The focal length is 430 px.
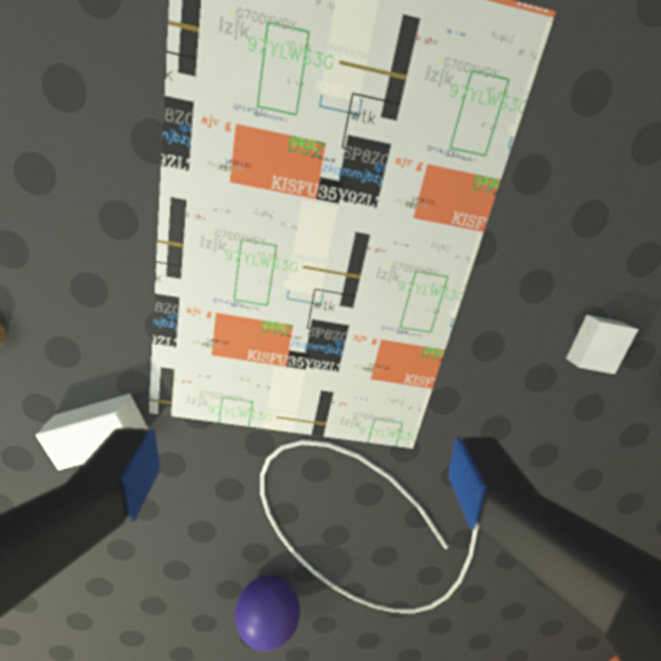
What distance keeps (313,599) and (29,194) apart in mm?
409

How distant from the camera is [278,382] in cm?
31.9

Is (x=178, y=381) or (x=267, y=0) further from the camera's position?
(x=178, y=381)

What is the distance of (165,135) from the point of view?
256 millimetres

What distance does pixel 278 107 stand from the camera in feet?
0.840

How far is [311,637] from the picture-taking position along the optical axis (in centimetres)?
42.2

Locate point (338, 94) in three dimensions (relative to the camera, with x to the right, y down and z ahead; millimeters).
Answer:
(4, -138, 257)

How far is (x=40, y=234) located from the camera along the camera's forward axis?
0.269 metres

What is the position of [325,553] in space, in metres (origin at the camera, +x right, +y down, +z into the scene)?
(-0.005, 0.204, 0.383)

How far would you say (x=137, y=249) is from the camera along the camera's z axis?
27.7 cm

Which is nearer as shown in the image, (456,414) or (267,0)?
(267,0)

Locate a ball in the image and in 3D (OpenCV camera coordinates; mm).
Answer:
[267, 612], at (-51, 232, 341)

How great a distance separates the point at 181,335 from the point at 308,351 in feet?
0.298

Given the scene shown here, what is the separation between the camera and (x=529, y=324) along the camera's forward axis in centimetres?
31.8

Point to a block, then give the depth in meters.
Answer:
(86, 428), 0.289 meters

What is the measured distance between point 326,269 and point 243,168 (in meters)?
0.082

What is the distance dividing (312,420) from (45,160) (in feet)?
0.809

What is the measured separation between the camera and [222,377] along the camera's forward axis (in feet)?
1.029
